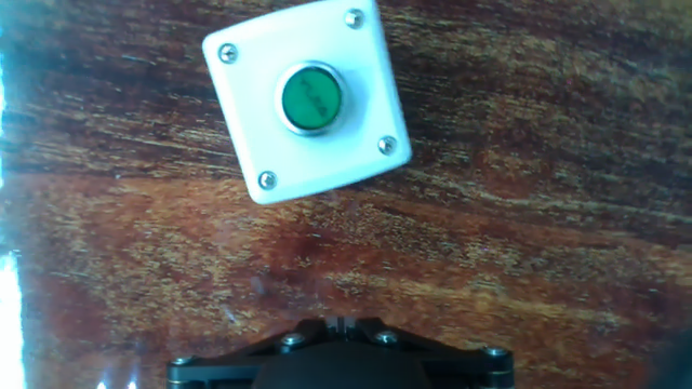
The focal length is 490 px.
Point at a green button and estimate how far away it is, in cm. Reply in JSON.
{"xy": [310, 96], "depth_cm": 18.5}
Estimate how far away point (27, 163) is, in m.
0.260
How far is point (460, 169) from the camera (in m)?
0.282
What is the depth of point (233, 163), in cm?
26.9
